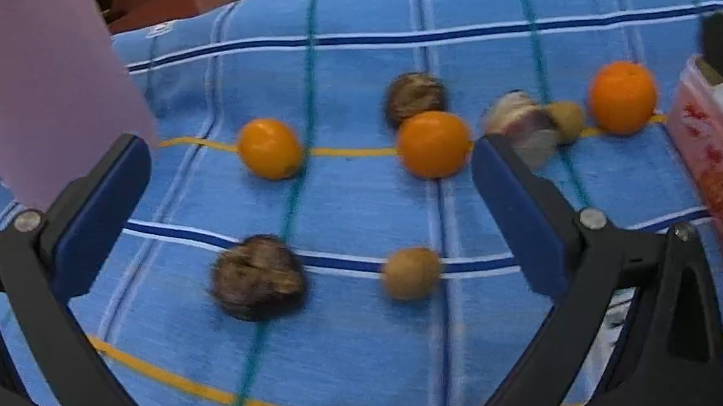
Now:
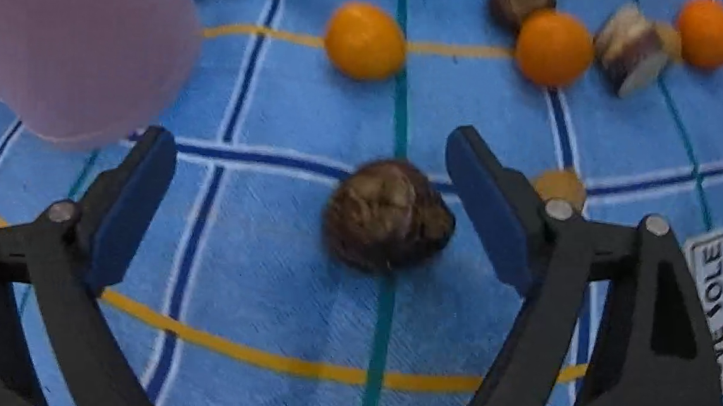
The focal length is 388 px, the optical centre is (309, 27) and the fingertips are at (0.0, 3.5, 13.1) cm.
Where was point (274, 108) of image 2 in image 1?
[199, 199]
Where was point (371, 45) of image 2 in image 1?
[272, 151]
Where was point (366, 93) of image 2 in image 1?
[270, 188]
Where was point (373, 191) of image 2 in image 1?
[237, 256]
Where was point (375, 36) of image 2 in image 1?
[275, 143]
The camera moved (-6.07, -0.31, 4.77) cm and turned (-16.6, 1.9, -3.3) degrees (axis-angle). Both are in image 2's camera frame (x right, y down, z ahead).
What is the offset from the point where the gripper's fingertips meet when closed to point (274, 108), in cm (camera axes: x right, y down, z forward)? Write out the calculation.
In image 1: (199, 199)
Lens distortion: too large to triangulate
Depth by eye: about 17.8 cm
Right of the camera = (x - centre x) * depth / focal length = (274 - 309) * 17.8 / 388 = -1.6 cm
Down from the camera = (y - centre y) * depth / focal length = (108 - 27) * 17.8 / 388 = 3.7 cm
From the fingertips = (right, down, depth) - fingertips = (-1.6, 3.7, 17.8) - (0.0, 3.5, 13.1) = (-1.6, 0.2, 4.7) cm
Would closing now pinch that exact spot? no
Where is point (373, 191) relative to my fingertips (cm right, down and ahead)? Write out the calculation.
In image 1: (237, 256)
Lens distortion: too large to triangulate
Depth by eye: about 11.9 cm
Right of the camera: about 2.1 cm
Down from the camera: about 5.5 cm
From the fingertips = (right, down, depth) - fingertips = (2.1, 5.5, 11.9) - (0.0, 3.5, 13.1) = (2.1, 2.0, -1.2) cm
Would closing now pinch that exact spot? maybe
